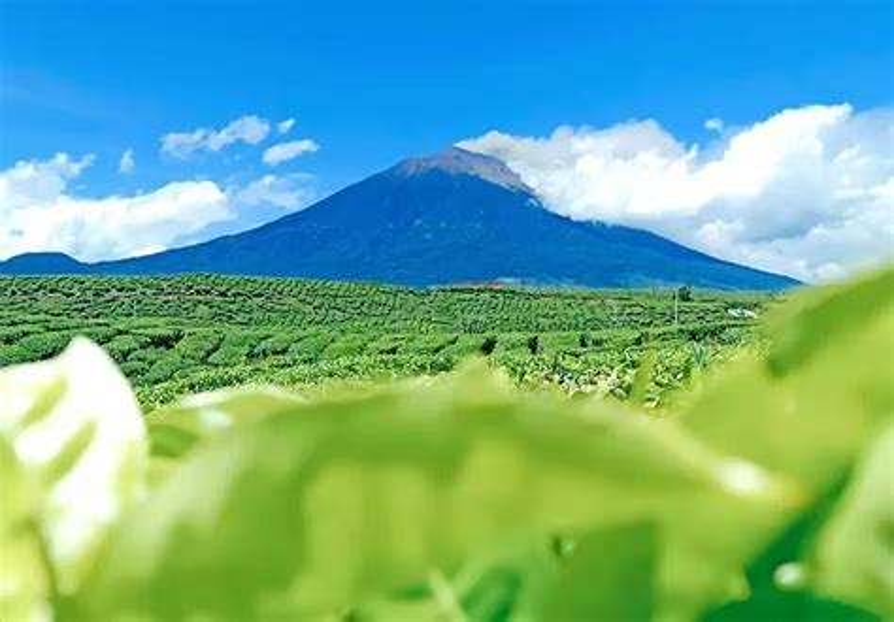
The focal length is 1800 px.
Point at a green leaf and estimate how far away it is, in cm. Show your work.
Pixel: (212, 417)
Endpoints: (149, 436), (300, 398)
Size in pixels = √((300 − 149)² + (436 − 398)²) = 156 px
Real size ≈ 3.2 cm
Depth = focal length × real size ÷ size in pixels = 1800 × 3.2 ÷ 156 = 36.9 cm
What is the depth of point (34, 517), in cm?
32.9
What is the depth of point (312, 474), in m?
0.262
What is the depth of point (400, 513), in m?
0.264
